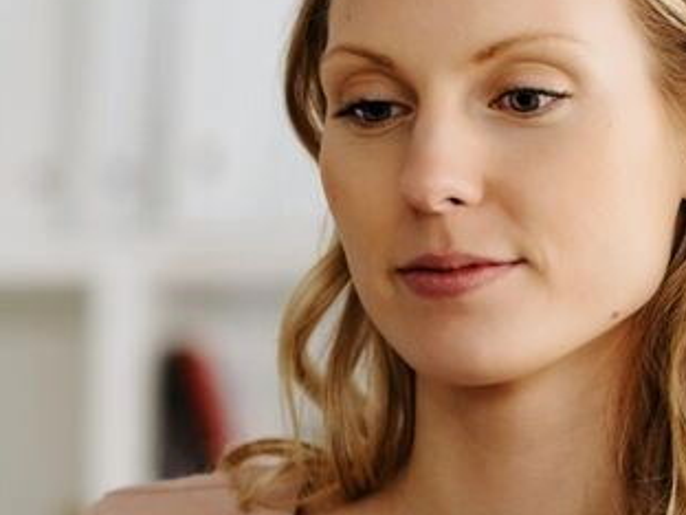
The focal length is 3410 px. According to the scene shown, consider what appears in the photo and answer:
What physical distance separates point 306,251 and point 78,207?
0.88 feet

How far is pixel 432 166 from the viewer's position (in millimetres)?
1350

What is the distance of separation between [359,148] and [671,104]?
0.15 m

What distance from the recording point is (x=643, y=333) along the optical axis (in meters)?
1.51

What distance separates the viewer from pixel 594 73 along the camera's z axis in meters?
1.39

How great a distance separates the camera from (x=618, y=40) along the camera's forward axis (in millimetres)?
1409

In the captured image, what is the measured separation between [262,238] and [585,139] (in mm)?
2418

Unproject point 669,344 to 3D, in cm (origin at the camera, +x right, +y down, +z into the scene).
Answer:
(14, 4, 149)

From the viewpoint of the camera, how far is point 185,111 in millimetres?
3802

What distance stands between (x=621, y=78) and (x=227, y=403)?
248 cm

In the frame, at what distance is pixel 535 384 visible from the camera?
1471 mm

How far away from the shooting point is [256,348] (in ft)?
12.9

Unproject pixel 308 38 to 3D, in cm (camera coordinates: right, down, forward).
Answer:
(-2, -10, 155)

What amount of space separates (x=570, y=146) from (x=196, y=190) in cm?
243

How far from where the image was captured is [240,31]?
4.09m

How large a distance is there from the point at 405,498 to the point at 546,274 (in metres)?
0.19

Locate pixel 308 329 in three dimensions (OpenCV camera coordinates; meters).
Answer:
(-0.02, 0.03, 1.65)

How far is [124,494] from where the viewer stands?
1567mm
